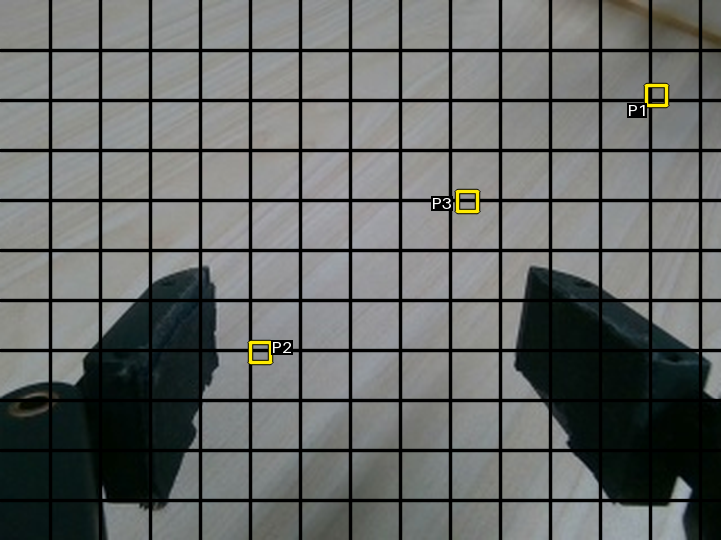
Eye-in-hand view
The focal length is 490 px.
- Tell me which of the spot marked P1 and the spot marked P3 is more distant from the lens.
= spot marked P1
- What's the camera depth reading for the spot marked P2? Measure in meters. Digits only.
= 0.158
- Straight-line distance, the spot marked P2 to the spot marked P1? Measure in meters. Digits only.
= 0.250
